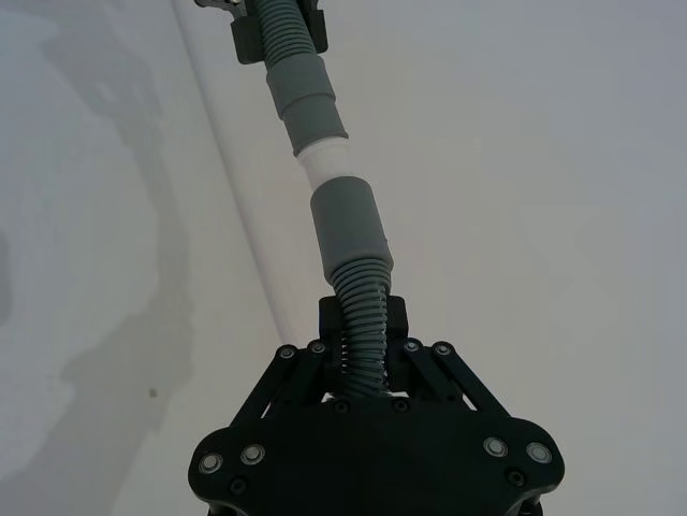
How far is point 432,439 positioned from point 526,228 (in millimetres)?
346

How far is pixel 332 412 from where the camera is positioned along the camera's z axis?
116 mm

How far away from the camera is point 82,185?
24.3 cm

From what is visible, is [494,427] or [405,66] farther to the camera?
[405,66]

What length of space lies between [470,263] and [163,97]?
0.31 meters

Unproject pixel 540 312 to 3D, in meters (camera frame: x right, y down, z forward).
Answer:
(0.185, 0.052, 0.400)

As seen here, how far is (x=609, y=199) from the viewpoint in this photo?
40.1 cm

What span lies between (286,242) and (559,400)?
0.977 feet

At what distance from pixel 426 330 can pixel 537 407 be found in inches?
4.91

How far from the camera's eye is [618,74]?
41.3cm

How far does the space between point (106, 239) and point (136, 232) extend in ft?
0.07

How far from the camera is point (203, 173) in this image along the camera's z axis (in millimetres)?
339

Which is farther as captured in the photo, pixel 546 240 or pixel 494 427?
pixel 546 240

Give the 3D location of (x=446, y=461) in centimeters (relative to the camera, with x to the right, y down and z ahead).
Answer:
(2.5, 5.0, 10.3)

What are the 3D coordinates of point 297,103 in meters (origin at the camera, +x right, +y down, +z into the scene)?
(-0.020, -0.066, 0.179)

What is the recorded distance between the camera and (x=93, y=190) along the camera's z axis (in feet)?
0.82

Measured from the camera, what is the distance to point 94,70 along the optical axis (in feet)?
0.93

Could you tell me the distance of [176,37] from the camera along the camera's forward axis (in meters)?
0.37

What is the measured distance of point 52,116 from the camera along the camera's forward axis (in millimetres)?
243

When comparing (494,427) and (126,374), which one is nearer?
(494,427)

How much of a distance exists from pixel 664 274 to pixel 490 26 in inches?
11.83

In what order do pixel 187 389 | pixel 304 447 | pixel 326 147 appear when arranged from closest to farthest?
pixel 304 447
pixel 326 147
pixel 187 389

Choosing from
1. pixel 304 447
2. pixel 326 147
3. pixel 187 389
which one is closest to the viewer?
pixel 304 447
